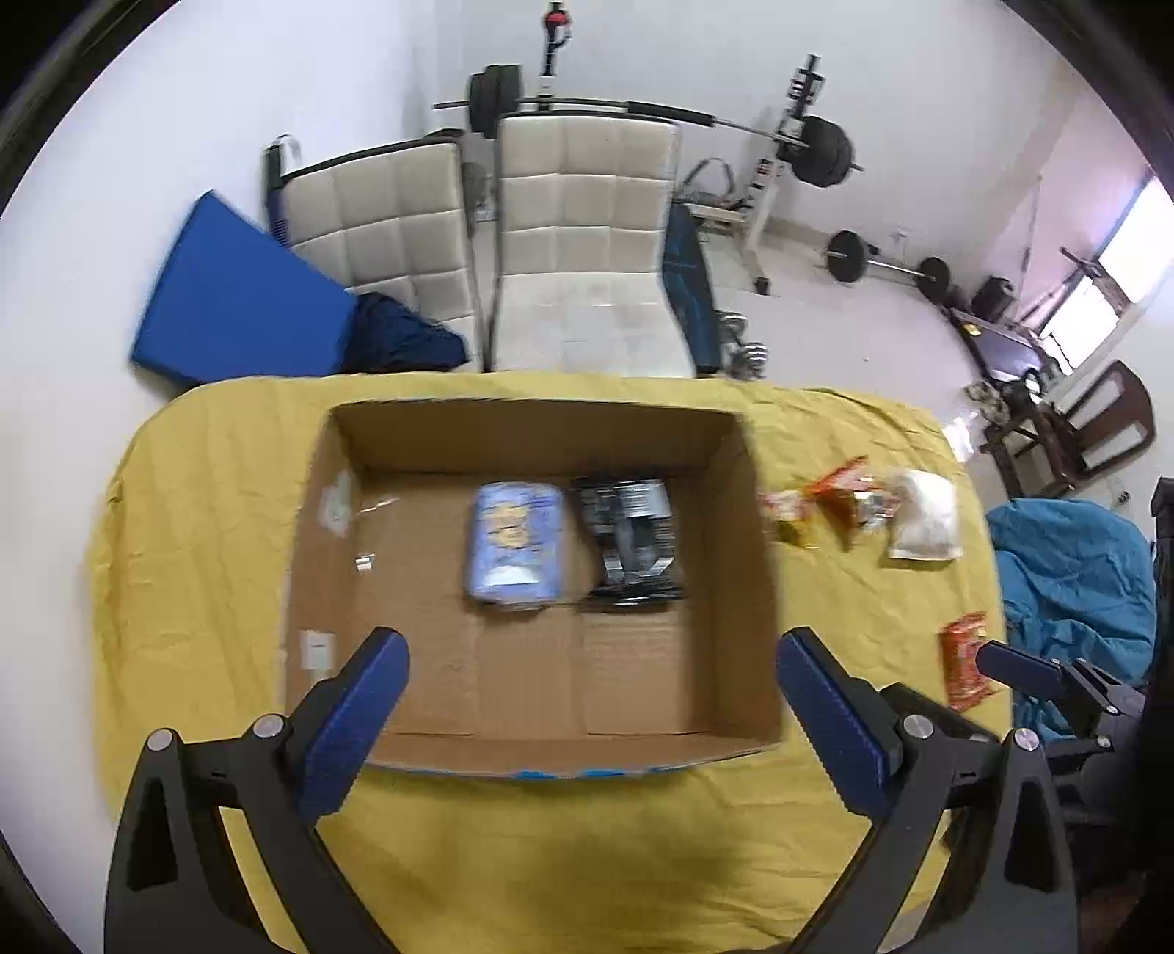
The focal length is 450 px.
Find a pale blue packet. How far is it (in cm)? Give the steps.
Position in the image: (515, 568)
Edges: (512, 607), (520, 482)
Size in pixels = √((520 - 512)² + (607 - 482)²) = 125 px
Physical size ≈ 10.6 cm
Distance from the camera = focal length · physical size / size in pixels = 450 · 10.6 / 125 = 38.2 cm
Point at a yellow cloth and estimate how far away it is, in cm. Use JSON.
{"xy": [719, 856], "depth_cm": 29.2}
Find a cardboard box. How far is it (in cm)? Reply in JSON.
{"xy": [564, 690], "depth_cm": 34.8}
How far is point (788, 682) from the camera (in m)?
0.104
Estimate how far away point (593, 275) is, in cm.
103.4
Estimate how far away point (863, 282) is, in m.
1.938
